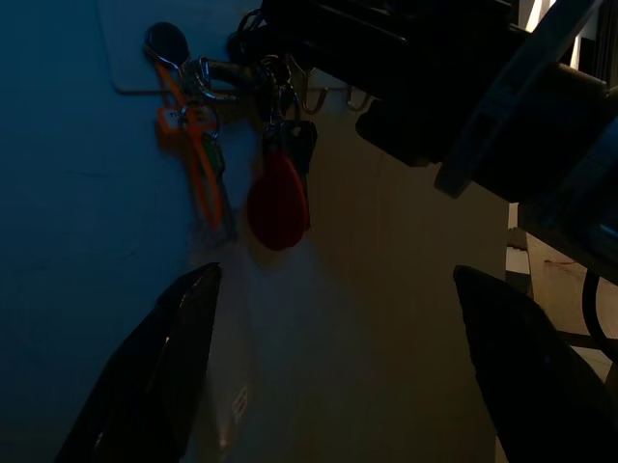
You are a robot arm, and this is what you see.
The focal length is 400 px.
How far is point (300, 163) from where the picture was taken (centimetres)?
18.0 centimetres
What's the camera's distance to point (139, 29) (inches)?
5.7 inches
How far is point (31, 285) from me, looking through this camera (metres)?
0.133 metres
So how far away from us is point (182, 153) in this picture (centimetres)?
16.1 centimetres
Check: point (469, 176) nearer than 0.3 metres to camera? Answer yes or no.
yes
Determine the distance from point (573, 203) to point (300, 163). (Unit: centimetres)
10.7 centimetres
